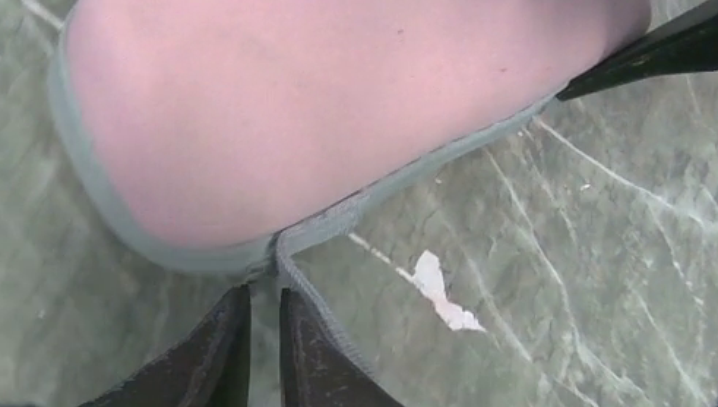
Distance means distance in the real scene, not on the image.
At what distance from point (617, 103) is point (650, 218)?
4.6 cm

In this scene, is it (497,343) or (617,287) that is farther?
(617,287)

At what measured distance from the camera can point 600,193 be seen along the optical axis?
0.245m

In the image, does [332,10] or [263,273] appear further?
[263,273]

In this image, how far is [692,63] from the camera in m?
0.174

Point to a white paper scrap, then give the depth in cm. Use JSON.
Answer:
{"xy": [440, 292], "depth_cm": 20.8}

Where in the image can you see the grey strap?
(337,331)

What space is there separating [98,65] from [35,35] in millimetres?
51

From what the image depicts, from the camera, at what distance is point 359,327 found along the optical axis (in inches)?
7.61

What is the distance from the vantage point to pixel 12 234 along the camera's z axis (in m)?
0.157

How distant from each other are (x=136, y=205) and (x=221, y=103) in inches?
1.19

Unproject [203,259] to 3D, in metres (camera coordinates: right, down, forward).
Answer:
(-0.039, 0.014, 0.156)

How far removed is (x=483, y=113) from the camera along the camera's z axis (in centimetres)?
17.0

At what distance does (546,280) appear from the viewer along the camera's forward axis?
22.7 cm

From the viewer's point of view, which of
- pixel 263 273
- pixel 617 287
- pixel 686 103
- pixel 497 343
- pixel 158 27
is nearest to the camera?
pixel 158 27

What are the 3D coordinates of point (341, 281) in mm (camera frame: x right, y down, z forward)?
(-6, 24, 194)

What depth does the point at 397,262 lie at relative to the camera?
8.01 inches

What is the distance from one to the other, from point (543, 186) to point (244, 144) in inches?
5.13

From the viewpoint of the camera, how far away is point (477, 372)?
0.208 metres
